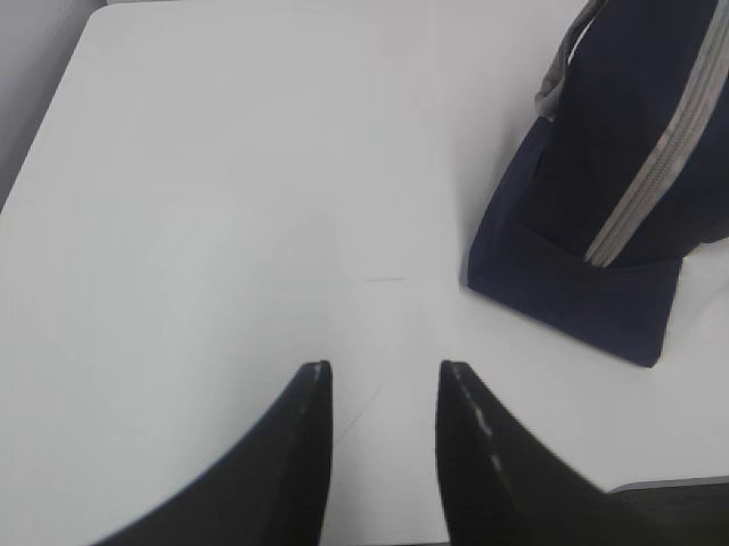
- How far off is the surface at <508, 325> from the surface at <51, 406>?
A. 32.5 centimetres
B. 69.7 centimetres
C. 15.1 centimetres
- A.
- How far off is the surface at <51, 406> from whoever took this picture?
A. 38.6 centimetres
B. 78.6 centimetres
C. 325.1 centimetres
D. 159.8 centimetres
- A.
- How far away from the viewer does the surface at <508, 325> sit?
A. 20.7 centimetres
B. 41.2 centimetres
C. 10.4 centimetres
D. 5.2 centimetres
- B.
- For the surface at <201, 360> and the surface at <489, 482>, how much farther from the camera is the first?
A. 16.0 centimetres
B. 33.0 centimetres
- B.
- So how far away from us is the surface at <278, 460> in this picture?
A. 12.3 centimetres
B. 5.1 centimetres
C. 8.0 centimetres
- C.
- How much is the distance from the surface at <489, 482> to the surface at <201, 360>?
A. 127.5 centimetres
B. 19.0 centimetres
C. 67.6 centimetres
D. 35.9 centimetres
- D.
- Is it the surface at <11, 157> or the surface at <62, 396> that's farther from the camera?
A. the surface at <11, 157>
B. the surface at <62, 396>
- A.
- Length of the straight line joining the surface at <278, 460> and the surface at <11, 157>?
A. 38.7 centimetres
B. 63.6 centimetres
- B.
